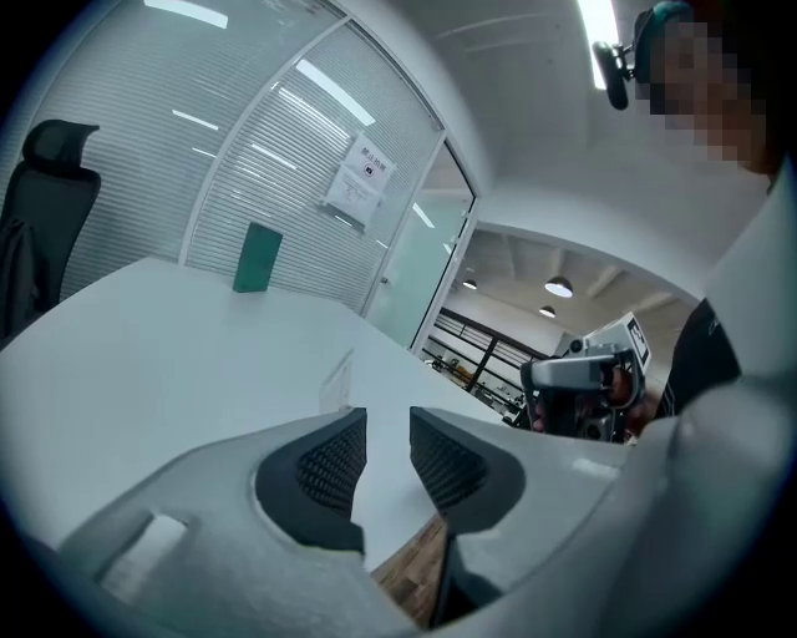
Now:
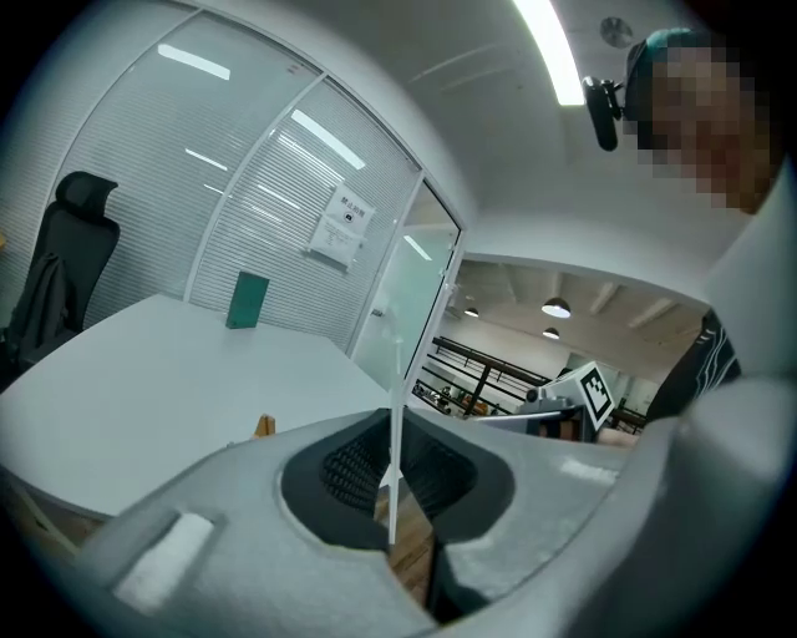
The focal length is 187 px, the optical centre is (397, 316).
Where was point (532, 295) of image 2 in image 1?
[531, 272]
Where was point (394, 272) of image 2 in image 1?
[408, 236]
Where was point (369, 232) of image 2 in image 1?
[388, 190]
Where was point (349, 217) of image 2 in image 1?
[369, 170]
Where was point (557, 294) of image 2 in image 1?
[559, 273]
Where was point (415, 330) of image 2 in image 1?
[424, 299]
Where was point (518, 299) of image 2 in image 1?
[517, 275]
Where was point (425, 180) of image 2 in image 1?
[446, 141]
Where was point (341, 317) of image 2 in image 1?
[356, 281]
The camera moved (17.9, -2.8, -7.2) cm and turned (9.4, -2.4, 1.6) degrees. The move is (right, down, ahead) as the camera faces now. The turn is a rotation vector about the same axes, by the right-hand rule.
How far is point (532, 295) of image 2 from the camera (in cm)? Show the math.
In image 1: (531, 272)
Lens distortion: too large to triangulate
Depth by eye ≈ 484.3 cm
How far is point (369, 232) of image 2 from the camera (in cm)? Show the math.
In image 1: (388, 190)
Lens distortion: too large to triangulate
Depth by eye ≈ 133.3 cm
